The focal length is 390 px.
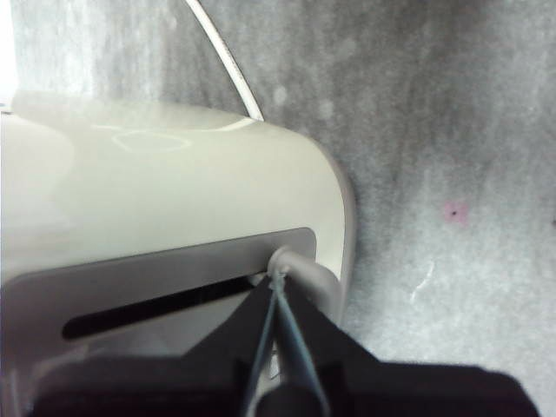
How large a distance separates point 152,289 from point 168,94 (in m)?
0.245

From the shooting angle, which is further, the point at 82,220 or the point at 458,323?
the point at 458,323

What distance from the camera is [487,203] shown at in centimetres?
15.5

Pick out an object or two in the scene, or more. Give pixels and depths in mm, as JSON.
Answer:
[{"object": "grey button", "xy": [301, 266], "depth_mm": 136}]

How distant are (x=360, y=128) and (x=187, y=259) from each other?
113 mm

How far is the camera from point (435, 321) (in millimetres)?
176

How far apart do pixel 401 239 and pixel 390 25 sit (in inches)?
3.81

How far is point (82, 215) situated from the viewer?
0.330 feet

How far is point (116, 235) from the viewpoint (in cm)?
10.4

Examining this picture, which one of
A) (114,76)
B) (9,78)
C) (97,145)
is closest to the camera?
(97,145)

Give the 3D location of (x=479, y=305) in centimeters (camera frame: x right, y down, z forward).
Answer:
(8.0, 4.0, 16.2)

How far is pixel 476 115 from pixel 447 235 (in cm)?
5.0

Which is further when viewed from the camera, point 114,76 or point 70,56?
point 70,56

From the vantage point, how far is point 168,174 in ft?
0.393

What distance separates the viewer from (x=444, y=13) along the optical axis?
0.521 feet

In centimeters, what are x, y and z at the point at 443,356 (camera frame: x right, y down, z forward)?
(7.1, 6.7, 17.5)

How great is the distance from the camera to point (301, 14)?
211 mm

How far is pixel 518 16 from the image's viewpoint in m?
0.141
